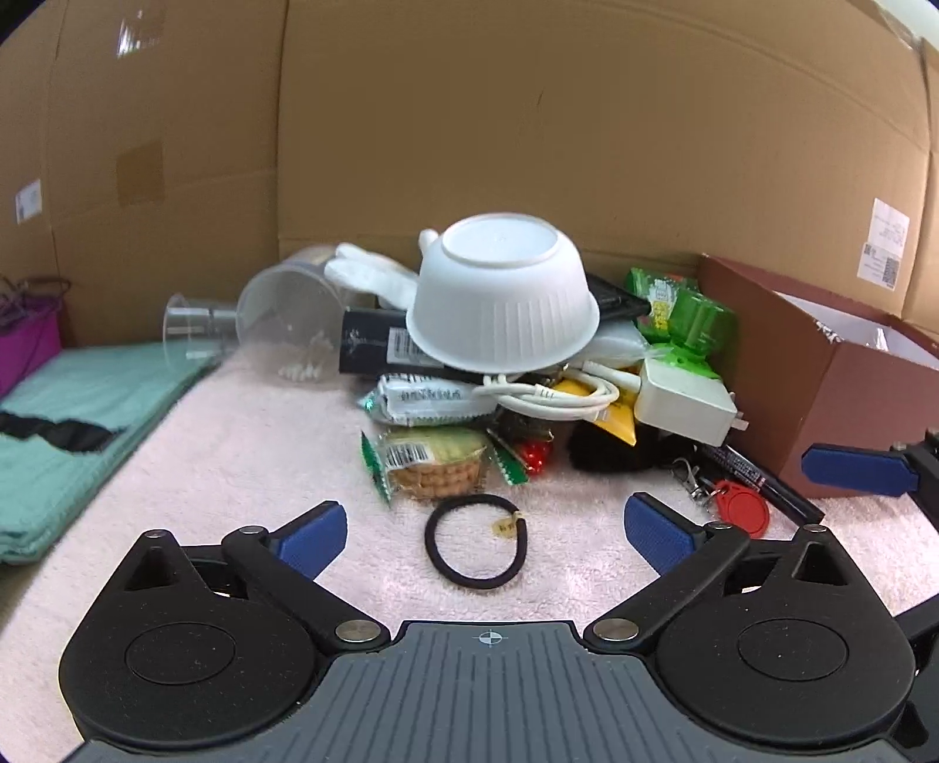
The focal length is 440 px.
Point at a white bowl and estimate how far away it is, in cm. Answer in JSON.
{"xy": [503, 300], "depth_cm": 21.0}
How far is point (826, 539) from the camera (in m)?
0.072
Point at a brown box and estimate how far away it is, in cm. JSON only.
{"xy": [807, 385], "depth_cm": 19.0}
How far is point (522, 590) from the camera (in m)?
0.169
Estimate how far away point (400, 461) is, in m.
0.205
